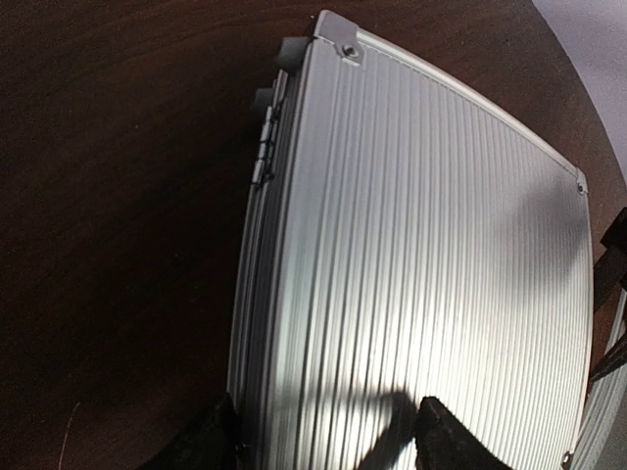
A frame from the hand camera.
- the spot at pixel <54, 243> depth value: 4.2 inches
- closer one (the spot at pixel <455, 24>, the spot at pixel <44, 319>): the spot at pixel <44, 319>
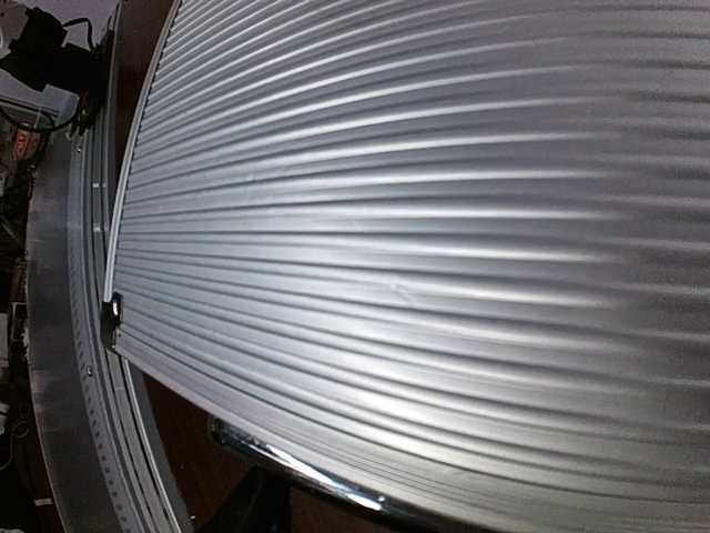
- the spot at pixel <286, 303> depth value: 2.4 inches
- closer one (the spot at pixel <58, 414>, the spot at pixel <179, 308>): the spot at pixel <179, 308>
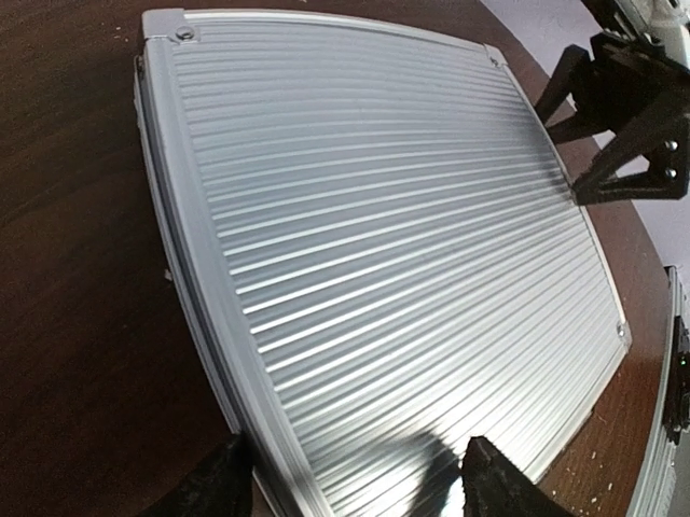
- the spot at pixel <386, 145> depth value: 4.7 inches
- closer one (the spot at pixel <396, 381>, the spot at pixel <366, 86>): the spot at pixel <396, 381>
